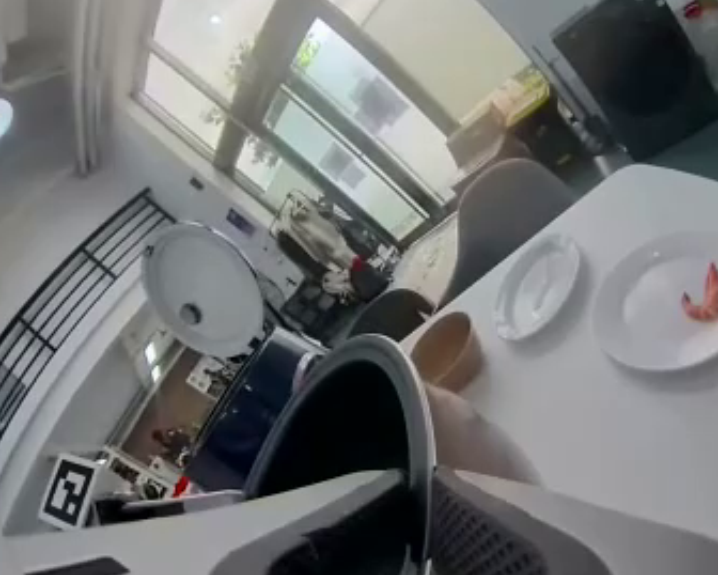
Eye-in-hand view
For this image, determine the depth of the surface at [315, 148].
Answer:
4.21 m
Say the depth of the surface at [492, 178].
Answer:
0.77 m
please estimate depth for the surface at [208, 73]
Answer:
4.00 m
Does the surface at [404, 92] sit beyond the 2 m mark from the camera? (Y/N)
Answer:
Y
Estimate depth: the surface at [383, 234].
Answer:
4.69 m
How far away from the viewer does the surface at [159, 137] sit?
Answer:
4.75 m
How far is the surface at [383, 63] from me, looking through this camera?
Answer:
3.07 m
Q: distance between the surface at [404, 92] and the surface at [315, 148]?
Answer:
1.47 m
